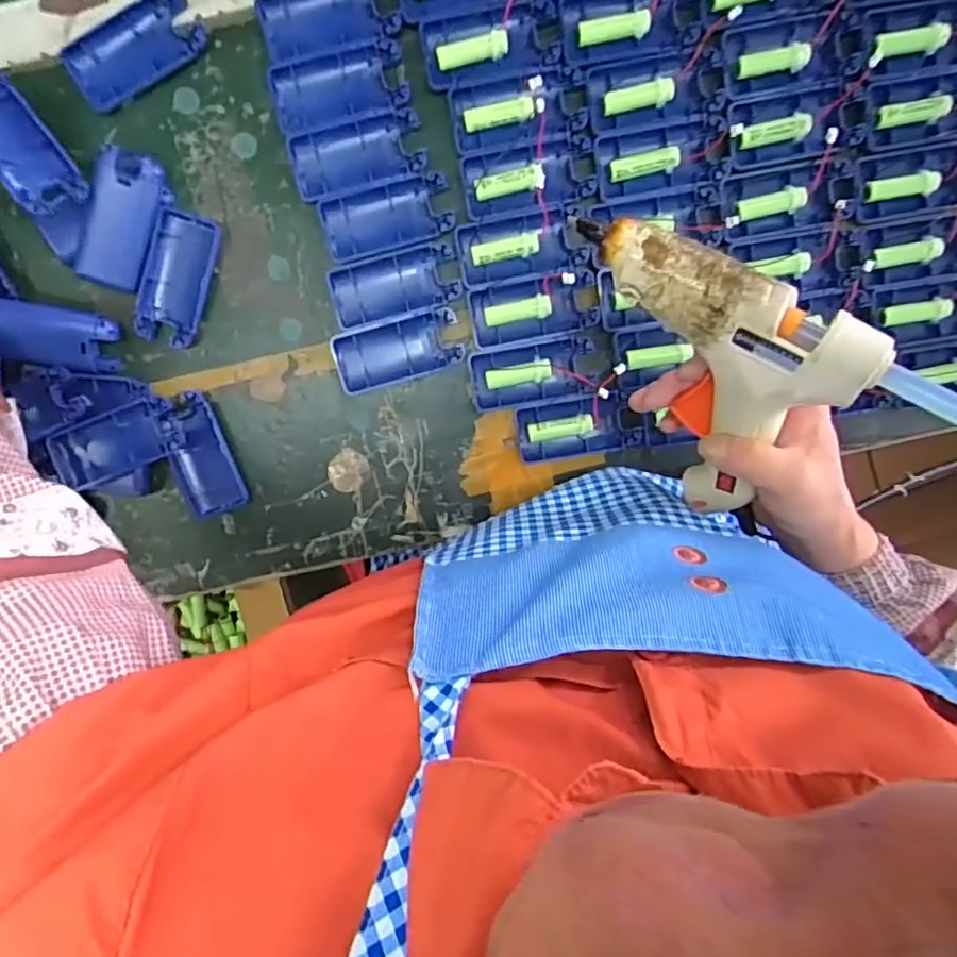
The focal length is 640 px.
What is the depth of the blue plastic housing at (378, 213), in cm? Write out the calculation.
Opposite edges: (328, 248), (453, 214)
Real size ~ 9.4 cm
Size in the image = sqrt((453 - 328)**2 + (248 - 214)**2) = 130 px
Depth = focal length * real size / size in the image = 640 * 9.4 / 130 = 46.3 cm
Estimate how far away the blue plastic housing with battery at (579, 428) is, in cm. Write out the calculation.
Opposite edges: (517, 438), (643, 420)
Real size ~ 9.5 cm
Size in the image = sqrt((643 - 517)**2 + (438 - 420)**2) = 127 px
Depth = focal length * real size / size in the image = 640 * 9.5 / 127 = 47.9 cm
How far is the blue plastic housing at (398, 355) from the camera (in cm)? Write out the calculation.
Opposite edges: (331, 355), (457, 320)
Real size ~ 9.6 cm
Size in the image = sqrt((457 - 331)**2 + (355 - 320)**2) = 131 px
Depth = focal length * real size / size in the image = 640 * 9.6 / 131 = 46.9 cm
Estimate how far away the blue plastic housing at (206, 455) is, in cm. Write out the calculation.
Opposite edges: (177, 397), (227, 512)
Real size ~ 9.5 cm
Size in the image = sqrt((227 - 177)**2 + (512 - 397)**2) = 125 px
Depth = focal length * real size / size in the image = 640 * 9.5 / 125 = 48.6 cm
